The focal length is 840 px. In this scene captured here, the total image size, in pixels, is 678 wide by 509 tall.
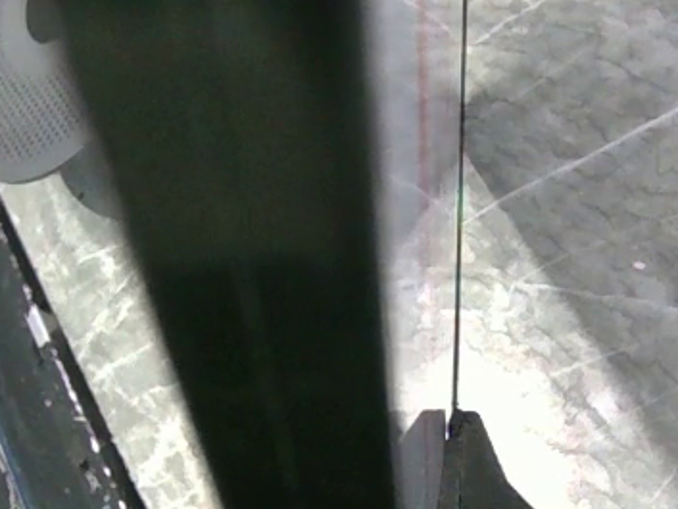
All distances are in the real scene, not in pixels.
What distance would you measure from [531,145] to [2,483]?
0.354 meters

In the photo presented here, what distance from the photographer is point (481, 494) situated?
0.100 meters

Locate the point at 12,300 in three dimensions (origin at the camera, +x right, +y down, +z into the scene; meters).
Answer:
(-0.193, 0.029, 0.536)

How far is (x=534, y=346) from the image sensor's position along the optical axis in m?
0.306

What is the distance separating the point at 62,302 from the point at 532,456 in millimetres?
312

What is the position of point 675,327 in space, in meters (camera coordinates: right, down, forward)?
(0.116, 0.025, 0.273)

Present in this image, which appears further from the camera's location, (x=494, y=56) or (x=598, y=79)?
(x=494, y=56)

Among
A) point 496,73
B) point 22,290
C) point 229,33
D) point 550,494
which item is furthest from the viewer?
point 22,290

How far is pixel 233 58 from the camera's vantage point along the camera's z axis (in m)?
0.041

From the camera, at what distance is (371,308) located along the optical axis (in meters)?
0.045

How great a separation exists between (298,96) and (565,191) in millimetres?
287

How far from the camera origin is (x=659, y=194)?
0.947ft

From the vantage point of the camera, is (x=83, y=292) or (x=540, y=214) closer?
(x=540, y=214)

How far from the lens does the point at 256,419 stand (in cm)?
4.7

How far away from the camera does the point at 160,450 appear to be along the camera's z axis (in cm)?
42.3

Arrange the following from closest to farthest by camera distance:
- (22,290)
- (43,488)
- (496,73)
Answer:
(496,73), (43,488), (22,290)

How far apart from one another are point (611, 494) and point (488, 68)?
0.597ft

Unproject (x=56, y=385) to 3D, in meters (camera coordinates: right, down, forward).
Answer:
(-0.155, 0.074, 0.488)

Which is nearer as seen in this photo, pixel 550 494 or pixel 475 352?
pixel 550 494

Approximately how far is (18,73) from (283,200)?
45.0 centimetres

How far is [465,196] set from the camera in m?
0.343

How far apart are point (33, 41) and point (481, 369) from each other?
11.40 inches

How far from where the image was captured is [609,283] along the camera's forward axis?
293 millimetres
